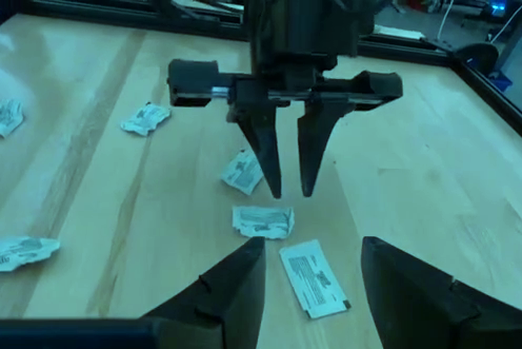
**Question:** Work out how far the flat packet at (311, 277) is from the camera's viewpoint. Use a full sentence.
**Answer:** From the lens, the flat packet at (311, 277) is about 25.3 cm away.

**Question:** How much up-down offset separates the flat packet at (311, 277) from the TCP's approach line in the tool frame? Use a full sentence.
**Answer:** In tool coordinates, the vertical delta from the gripper's pointing axis to the flat packet at (311, 277) is 9.3 cm down.

